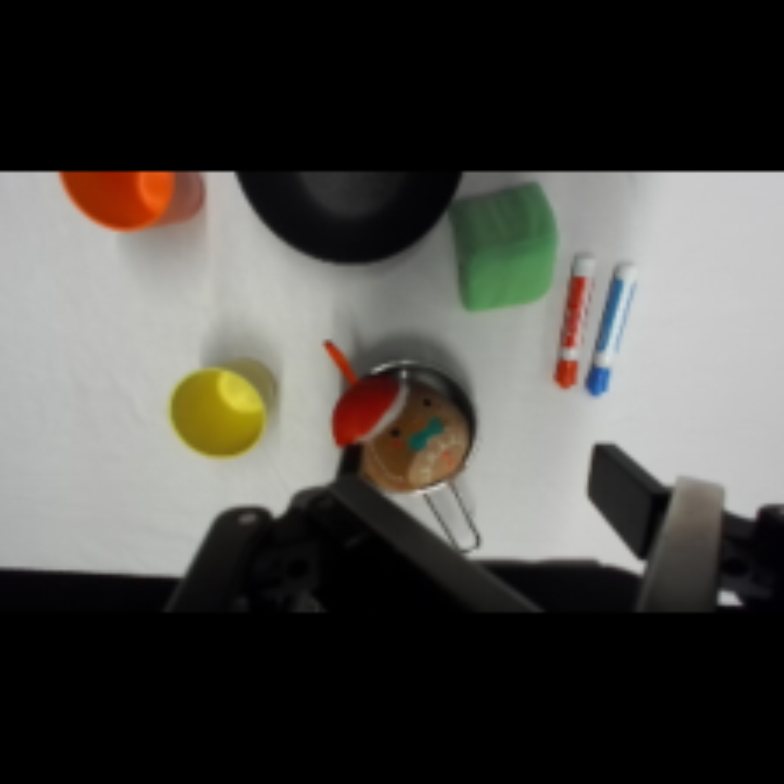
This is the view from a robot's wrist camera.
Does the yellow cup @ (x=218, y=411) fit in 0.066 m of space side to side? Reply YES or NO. NO.
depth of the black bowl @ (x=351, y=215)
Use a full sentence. The z-distance from the camera to the black bowl @ (x=351, y=215) is 37.7 cm.
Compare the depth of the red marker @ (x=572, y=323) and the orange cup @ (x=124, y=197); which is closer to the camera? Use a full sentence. Of the red marker @ (x=572, y=323) and the orange cup @ (x=124, y=197), nearest the camera position is the orange cup.
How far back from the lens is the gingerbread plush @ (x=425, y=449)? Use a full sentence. From where the picture was taken, the gingerbread plush @ (x=425, y=449) is about 37.1 cm away.
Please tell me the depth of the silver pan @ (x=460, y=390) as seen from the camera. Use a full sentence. The distance between the lens and the silver pan @ (x=460, y=390) is 38.0 cm.
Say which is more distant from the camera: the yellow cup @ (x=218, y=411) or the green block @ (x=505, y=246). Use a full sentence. For the yellow cup @ (x=218, y=411) versus the green block @ (x=505, y=246), the deeper object is the yellow cup.
